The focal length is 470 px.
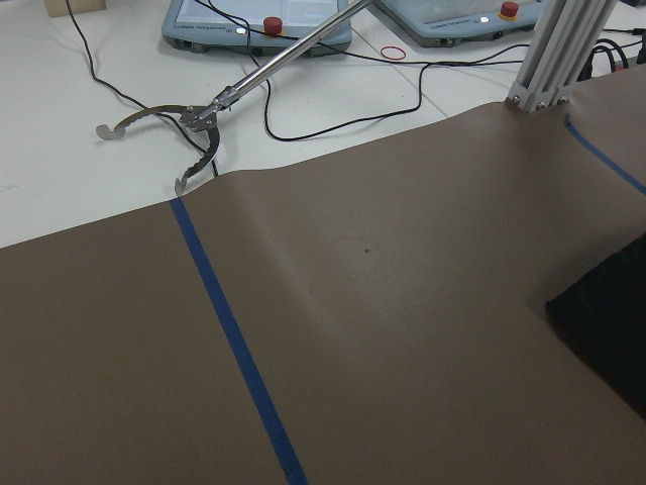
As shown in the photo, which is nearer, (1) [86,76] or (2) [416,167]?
(2) [416,167]

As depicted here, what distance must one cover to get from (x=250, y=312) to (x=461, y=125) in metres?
0.298

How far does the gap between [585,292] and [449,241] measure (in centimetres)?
10.4

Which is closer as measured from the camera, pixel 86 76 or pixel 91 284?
pixel 91 284

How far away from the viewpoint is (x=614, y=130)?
49.2 cm

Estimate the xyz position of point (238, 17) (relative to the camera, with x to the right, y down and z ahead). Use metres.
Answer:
(-0.135, -0.362, 0.747)

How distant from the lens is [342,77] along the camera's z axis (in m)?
0.721

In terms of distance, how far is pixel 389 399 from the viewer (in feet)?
0.970

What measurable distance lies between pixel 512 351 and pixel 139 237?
0.287 m

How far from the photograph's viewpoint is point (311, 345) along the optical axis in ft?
1.039

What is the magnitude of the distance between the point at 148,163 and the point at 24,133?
0.172m

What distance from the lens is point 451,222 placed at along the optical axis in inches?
15.54

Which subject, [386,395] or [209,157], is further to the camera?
[209,157]

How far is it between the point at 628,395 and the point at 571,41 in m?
0.323

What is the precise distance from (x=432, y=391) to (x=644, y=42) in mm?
761

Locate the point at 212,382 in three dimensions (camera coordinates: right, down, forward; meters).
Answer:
(-0.070, 0.087, 0.297)

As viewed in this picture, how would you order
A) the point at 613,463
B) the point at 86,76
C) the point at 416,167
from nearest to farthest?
the point at 613,463
the point at 416,167
the point at 86,76

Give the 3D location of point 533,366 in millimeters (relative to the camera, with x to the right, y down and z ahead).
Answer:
(141, 81, 315)

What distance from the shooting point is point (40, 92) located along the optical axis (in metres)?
0.650

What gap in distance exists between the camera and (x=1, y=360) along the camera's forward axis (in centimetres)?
29.9

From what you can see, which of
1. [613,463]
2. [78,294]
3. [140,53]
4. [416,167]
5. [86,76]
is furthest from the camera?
[140,53]

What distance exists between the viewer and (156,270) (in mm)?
348

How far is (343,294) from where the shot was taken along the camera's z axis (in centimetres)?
34.4
